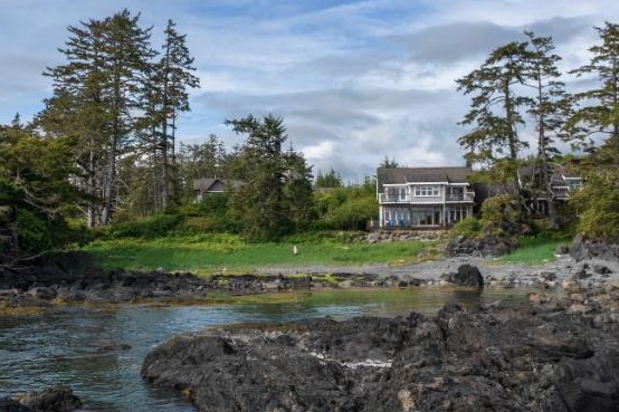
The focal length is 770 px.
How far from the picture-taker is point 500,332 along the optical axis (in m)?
23.4

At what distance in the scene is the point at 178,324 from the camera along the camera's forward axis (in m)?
37.5

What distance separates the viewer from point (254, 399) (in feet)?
60.2

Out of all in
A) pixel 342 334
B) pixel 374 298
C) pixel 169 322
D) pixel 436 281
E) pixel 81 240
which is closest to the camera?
pixel 342 334

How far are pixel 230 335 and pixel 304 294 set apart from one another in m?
22.2

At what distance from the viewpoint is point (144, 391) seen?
877 inches

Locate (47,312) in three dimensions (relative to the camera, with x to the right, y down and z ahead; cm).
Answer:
(-1479, 602, 4269)

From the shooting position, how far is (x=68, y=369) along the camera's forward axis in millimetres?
25653

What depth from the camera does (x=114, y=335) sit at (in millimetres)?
33684

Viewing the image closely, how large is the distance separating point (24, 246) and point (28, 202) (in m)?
3.93

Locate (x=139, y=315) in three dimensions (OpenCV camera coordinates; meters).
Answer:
(-9.25, 5.97, 41.20)

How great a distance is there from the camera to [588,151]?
243 feet

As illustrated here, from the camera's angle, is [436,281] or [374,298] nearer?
[374,298]

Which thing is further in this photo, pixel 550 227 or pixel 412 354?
pixel 550 227

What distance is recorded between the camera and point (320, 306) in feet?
143

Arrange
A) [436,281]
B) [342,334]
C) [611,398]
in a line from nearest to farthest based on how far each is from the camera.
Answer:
[611,398] → [342,334] → [436,281]

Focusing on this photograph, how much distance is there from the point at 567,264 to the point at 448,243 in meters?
13.9

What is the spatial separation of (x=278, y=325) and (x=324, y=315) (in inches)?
218

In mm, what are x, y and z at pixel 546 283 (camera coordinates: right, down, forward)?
(16014, 5294, 52718)

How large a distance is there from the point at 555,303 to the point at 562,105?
42160mm

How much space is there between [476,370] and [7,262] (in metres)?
48.9

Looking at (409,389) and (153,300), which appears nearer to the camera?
(409,389)

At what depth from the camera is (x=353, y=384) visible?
65.8 ft
